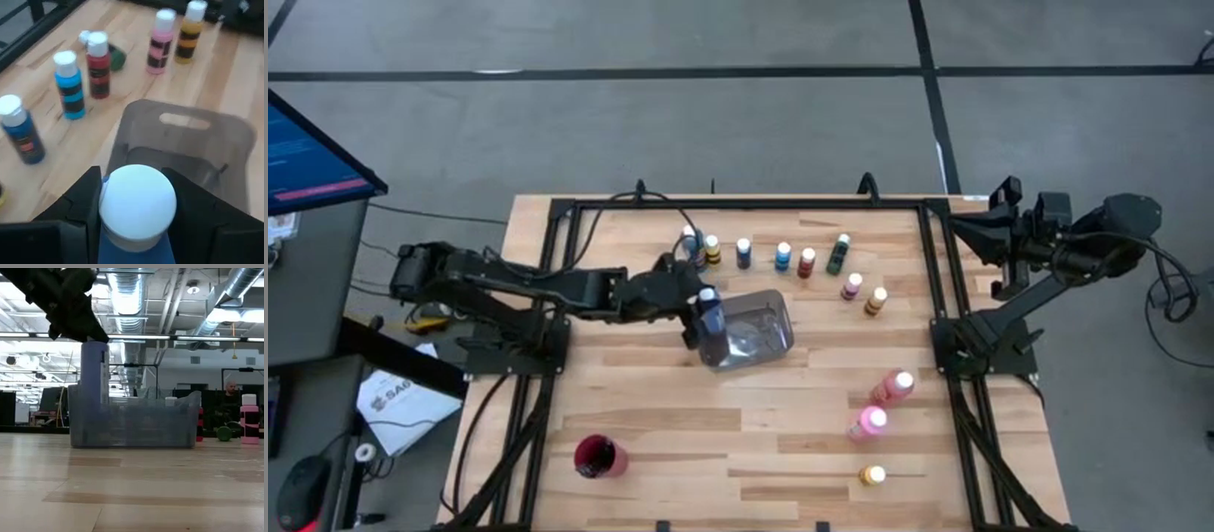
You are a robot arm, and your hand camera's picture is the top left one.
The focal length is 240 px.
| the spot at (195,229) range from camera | 7.5 cm |
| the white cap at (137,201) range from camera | 8.2 cm |
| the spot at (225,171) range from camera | 31.5 cm |
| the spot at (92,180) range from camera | 8.7 cm |
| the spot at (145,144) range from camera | 31.5 cm |
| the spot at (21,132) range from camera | 24.7 cm |
